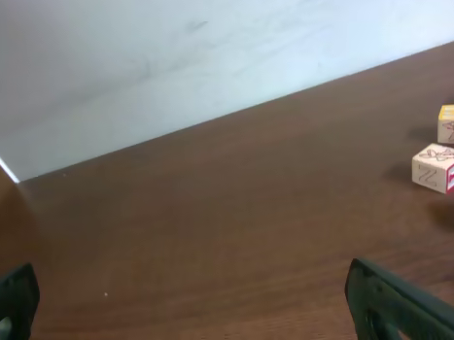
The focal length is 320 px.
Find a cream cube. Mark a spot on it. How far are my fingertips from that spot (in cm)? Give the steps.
Where the fingertips would meet: at (191, 277), depth: about 9.5 cm
Cream cube: at (440, 161), depth: about 28.0 cm
Forward = object depth - fingertip depth = 28.0 - 9.5 = 18.5 cm
Right of the fingertips: about 22.2 cm
Down from the fingertips: about -3.8 cm
Straight-line distance = sqrt(forward^2 + right^2 + down^2) = sqrt(18.5^2 + 22.2^2 + (-3.8)^2) = 29.1 cm
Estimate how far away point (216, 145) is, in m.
0.528
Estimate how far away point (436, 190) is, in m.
0.291
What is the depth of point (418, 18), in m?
0.511
